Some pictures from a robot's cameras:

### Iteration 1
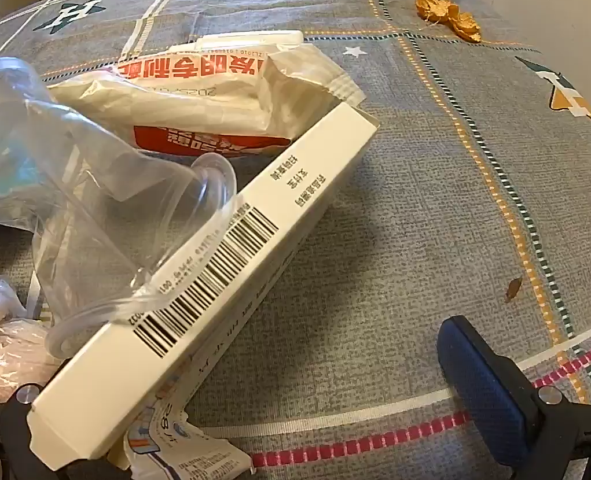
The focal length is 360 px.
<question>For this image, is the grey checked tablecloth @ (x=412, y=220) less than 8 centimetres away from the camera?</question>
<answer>No.</answer>
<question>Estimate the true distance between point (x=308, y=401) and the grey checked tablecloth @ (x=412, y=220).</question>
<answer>Around 8.1 centimetres.</answer>

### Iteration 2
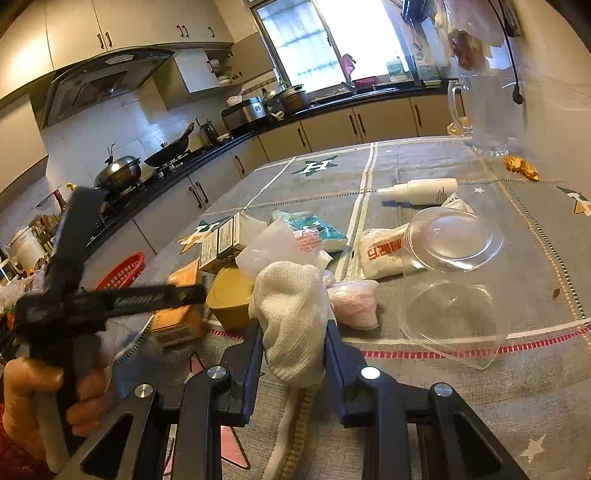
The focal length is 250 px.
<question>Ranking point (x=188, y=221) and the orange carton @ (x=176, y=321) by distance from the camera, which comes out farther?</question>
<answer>Point (x=188, y=221).</answer>
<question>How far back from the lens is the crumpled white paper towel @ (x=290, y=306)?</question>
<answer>Around 9.7 centimetres.</answer>

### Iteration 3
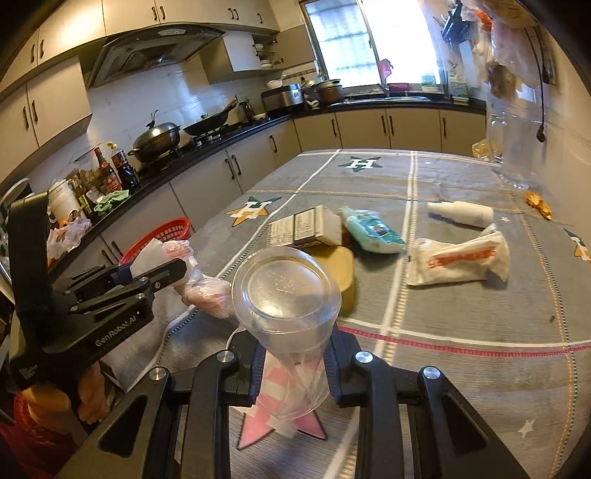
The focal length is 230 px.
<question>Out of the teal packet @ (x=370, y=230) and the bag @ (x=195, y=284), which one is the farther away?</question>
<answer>The teal packet.</answer>
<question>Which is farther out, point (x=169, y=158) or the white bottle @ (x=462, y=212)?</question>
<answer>Point (x=169, y=158).</answer>

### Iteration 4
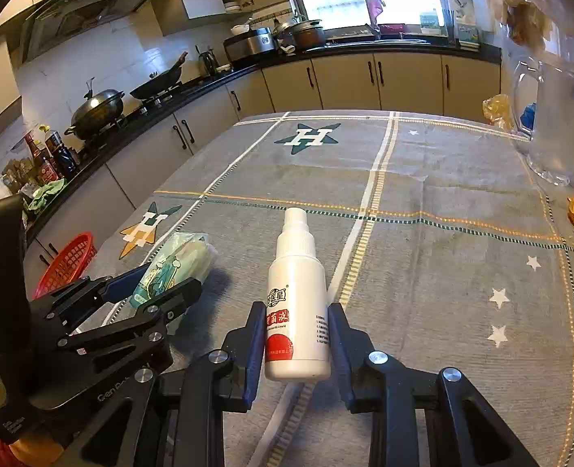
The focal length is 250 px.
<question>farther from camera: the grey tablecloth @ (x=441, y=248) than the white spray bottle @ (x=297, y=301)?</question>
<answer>Yes.</answer>
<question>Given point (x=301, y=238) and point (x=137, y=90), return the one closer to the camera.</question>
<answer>Point (x=301, y=238).</answer>
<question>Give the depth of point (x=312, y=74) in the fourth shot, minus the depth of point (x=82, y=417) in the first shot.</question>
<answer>121.2 centimetres.</answer>
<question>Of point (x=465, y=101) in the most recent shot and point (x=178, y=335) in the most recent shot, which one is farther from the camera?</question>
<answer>Point (x=465, y=101) in the most recent shot.</answer>
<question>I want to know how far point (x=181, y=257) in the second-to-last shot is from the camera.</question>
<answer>Around 19.0 centimetres.</answer>
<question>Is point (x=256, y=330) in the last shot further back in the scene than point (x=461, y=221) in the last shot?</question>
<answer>No.</answer>
